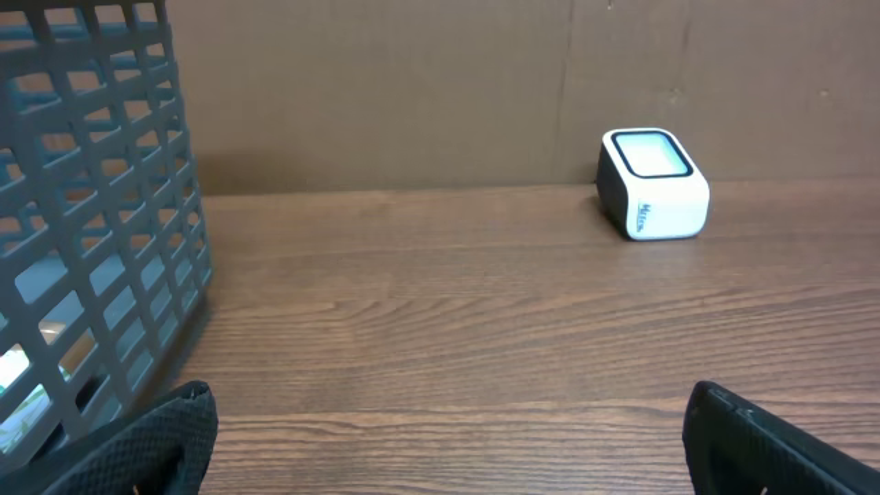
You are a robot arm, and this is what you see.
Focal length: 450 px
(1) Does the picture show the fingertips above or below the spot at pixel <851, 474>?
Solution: above
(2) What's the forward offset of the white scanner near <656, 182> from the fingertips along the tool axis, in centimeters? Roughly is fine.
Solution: 38 cm
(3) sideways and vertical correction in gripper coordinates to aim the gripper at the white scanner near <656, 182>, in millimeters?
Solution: 225 mm right, then 71 mm down
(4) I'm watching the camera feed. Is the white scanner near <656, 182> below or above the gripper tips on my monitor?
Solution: above
